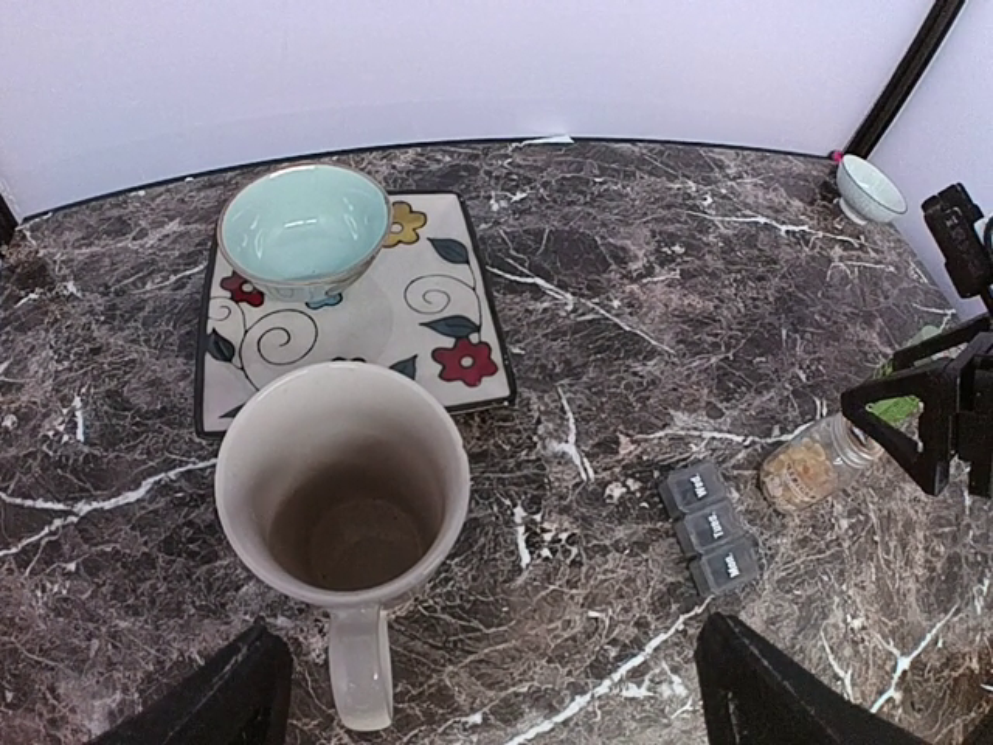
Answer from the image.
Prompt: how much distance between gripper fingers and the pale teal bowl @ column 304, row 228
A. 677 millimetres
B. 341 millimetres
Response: B. 341 millimetres

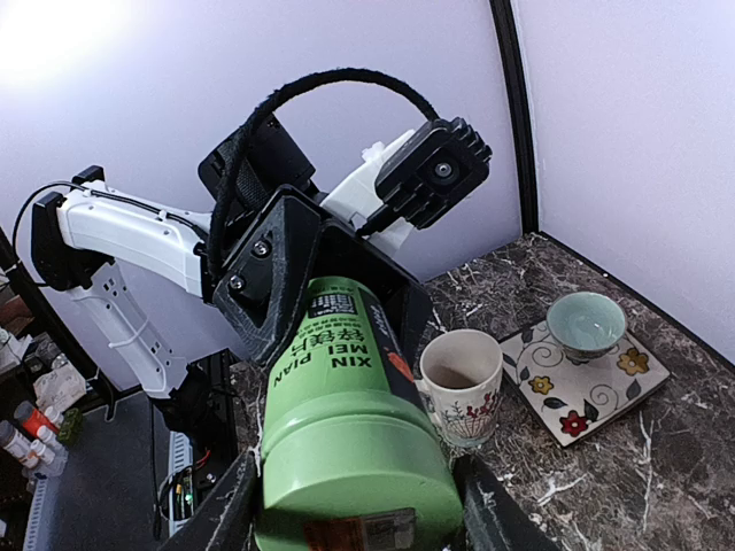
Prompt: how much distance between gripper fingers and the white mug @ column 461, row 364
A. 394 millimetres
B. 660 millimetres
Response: A. 394 millimetres

